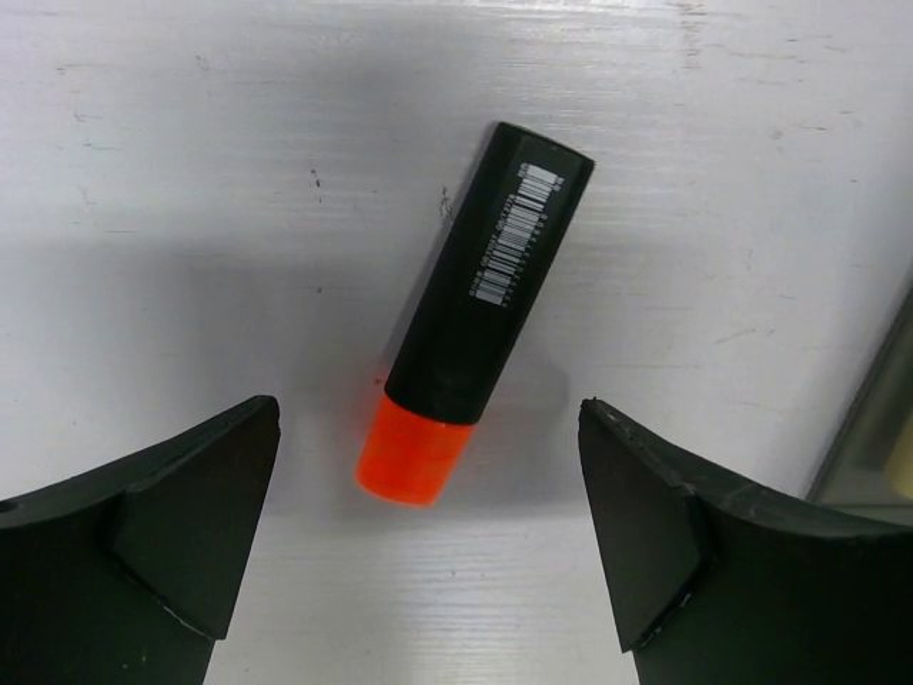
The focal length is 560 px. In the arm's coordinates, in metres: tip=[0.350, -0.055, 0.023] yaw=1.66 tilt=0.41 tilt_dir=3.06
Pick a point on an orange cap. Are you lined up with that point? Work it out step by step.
Orange cap: pixel (410, 455)
Going straight down, the gripper lands at: (425, 410)
Gap right in the picture ≈ -0.004 m
Gap up in the picture ≈ -0.012 m
Picture right, in the arm's axes = (cos(yaw), sin(yaw)) = (cos(1.66), sin(1.66)) = (-0.089, 0.996)
Picture up, in the arm's axes = (-sin(yaw), cos(yaw)) = (-0.996, -0.089)
Move = gap right · picture right + gap up · picture up = -0.004 · (-0.089, 0.996) + (-0.012) · (-0.996, -0.089) = (0.012, -0.003) m
Goal = tip + move = (0.350, -0.055) + (0.012, -0.003) = (0.362, -0.058) m
Distance to move = √(0.012² + (-0.003)²) = 0.012 m
Lined up (within 0.02 m)? 0.012 < 0.02, so yes
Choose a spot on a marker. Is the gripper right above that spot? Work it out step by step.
Marker: pixel (531, 179)
Going straight down, the gripper lands at: (425, 410)
Gap right in the picture ≈ 0.025 m
Gap up in the picture ≈ 0.061 m
Picture right, in the arm's axes = (cos(yaw), sin(yaw)) = (cos(1.66), sin(1.66)) = (-0.089, 0.996)
Picture up, in the arm's axes = (-sin(yaw), cos(yaw)) = (-0.996, -0.089)
Move = gap right · picture right + gap up · picture up = 0.025 · (-0.089, 0.996) + 0.061 · (-0.996, -0.089) = (-0.063, 0.019) m
Goal = tip + move = (0.350, -0.055) + (-0.063, 0.019) = (0.287, -0.036) m
Distance to move = √((-0.063)² + 0.019²) = 0.066 m
Lined up (within 0.02 m)? 0.066 ≥ 0.02, so no
